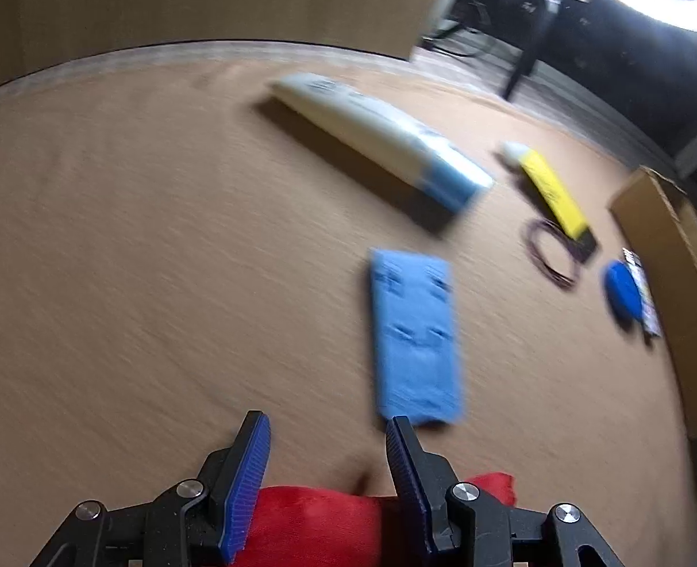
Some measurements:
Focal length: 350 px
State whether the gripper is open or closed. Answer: The gripper is open.
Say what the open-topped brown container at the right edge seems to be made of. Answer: Cardboard
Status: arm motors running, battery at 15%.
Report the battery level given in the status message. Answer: 15%
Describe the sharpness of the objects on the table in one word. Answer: Blurry
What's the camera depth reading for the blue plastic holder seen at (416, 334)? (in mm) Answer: 146 mm
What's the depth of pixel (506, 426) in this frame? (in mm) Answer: 144 mm
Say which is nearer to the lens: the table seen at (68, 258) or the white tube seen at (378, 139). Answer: the table
